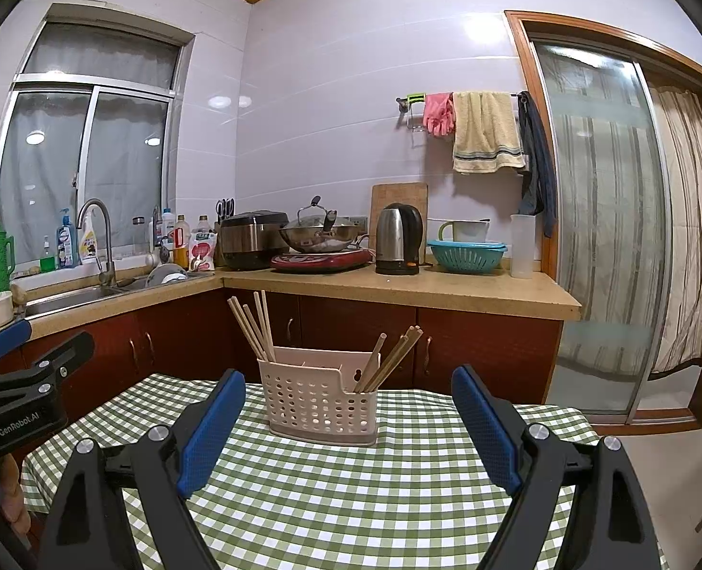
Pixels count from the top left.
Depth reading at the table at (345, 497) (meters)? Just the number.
0.314
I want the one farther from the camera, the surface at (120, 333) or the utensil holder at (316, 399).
surface at (120, 333)
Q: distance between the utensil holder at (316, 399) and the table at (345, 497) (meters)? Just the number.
0.155
